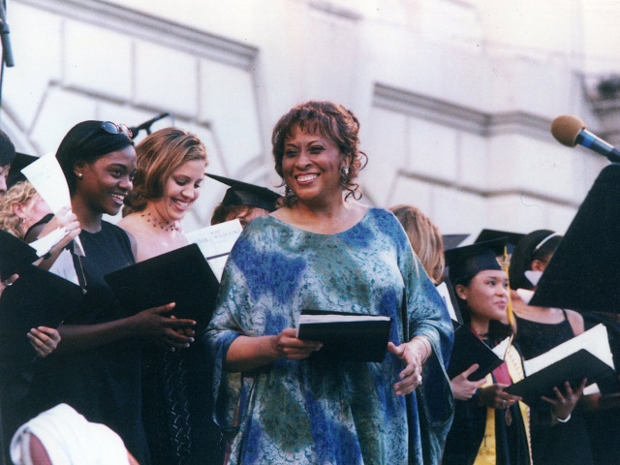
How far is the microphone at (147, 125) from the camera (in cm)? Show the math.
Edge pixels: (131, 134), (171, 115)
True span across the line of sight ≈ 21.3 cm
Span in pixels = √((171 − 131)² + (134 − 115)²) = 44 px
Focal length ≈ 2020 px
Distance = focal length × true span ÷ span in pixels = 2020 × 21.3 ÷ 44 = 977.9 cm
